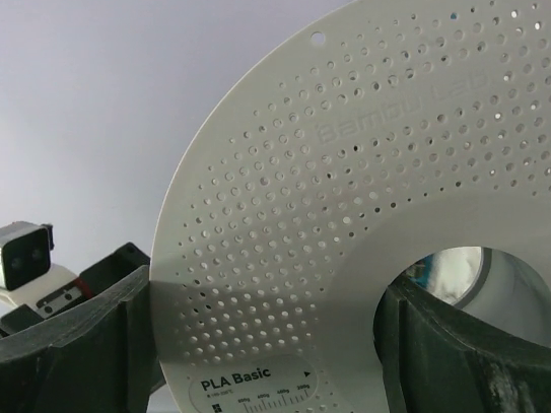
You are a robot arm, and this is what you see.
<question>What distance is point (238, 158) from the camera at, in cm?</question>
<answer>Around 10.9 centimeters.</answer>
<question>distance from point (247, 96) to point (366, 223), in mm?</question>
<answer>Around 47 millimeters.</answer>
